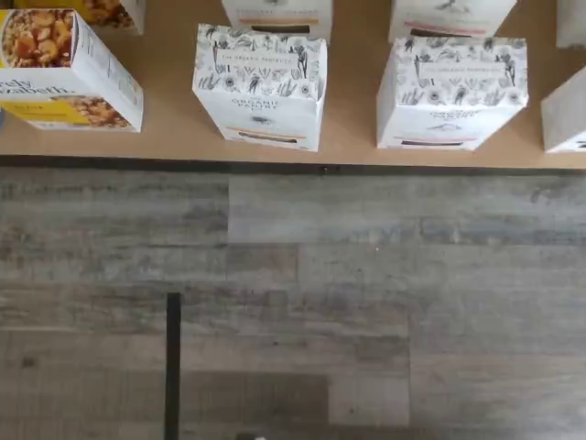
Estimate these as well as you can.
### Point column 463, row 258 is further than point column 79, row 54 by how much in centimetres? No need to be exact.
23 cm

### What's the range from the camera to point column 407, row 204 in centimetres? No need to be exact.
75 cm

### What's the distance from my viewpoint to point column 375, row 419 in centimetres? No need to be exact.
72 cm

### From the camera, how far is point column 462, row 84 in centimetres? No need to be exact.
51 cm

